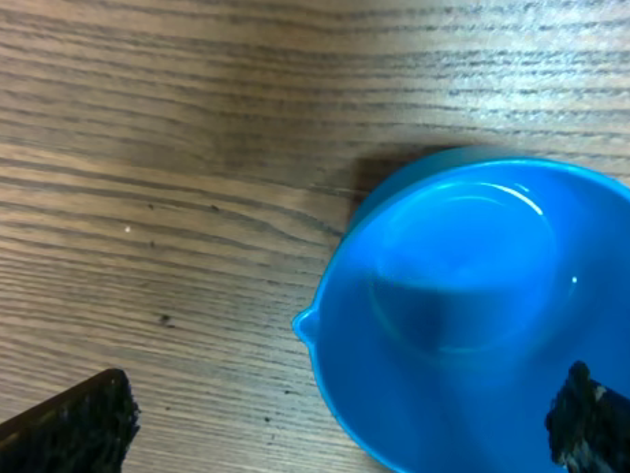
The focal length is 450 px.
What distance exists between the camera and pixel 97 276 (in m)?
0.164

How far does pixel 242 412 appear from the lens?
0.575ft

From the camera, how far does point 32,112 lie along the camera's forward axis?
0.485 feet

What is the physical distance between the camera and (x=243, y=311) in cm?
16.0

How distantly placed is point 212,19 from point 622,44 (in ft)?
0.377

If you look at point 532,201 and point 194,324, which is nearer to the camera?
point 532,201

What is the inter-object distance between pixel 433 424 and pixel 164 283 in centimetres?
10.2

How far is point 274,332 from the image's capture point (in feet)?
0.529

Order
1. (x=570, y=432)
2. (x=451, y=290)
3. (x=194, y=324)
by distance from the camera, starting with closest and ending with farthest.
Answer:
(x=570, y=432)
(x=451, y=290)
(x=194, y=324)

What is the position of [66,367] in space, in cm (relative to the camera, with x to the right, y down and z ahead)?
(-9.7, 5.1, 18.0)

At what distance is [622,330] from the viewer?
0.364ft

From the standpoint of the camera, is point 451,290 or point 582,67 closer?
point 582,67

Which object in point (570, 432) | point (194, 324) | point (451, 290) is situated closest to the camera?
point (570, 432)

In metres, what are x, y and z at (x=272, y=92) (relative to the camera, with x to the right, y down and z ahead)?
(-0.012, -0.043, 0.134)

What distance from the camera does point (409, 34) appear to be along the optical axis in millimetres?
123

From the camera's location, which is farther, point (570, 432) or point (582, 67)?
point (582, 67)

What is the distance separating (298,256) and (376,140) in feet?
0.151

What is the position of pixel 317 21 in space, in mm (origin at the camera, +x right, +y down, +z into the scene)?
(1, -61, 125)

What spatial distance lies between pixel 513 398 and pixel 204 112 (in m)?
0.129

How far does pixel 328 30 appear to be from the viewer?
0.126 meters

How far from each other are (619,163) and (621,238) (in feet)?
0.101

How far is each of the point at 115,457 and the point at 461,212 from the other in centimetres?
10.9

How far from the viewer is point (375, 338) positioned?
14.1cm
